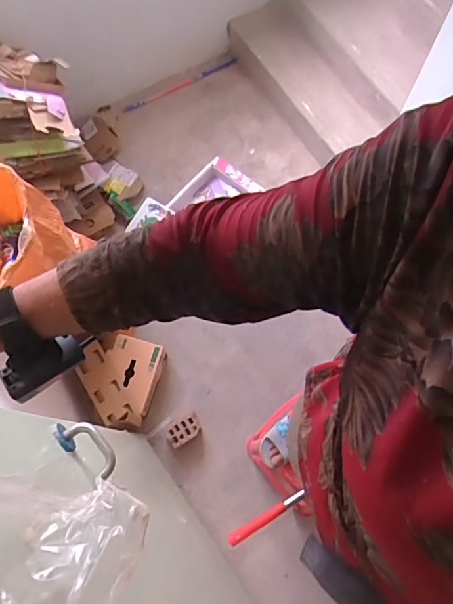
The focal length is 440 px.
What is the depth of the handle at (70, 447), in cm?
83.7
